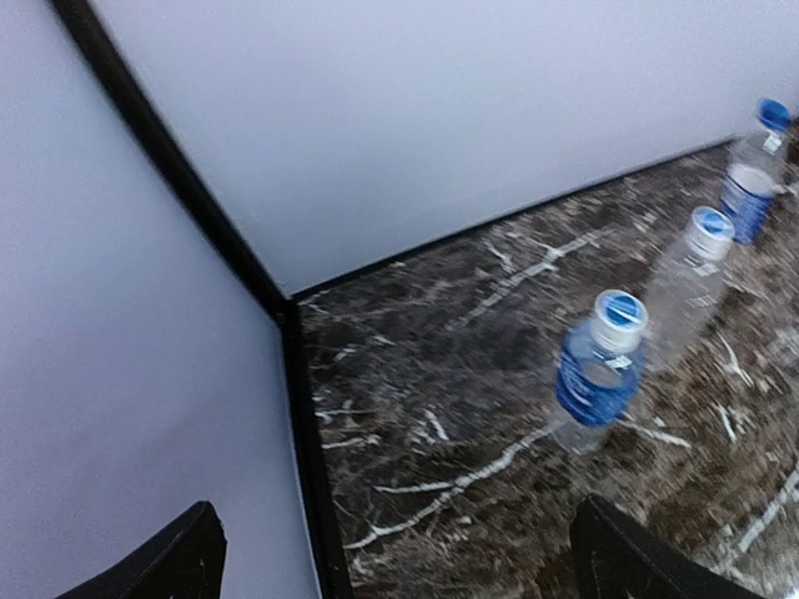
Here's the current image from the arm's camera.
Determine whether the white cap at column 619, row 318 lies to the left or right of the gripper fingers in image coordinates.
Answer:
right
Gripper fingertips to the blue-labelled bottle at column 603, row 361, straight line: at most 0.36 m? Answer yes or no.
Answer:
yes
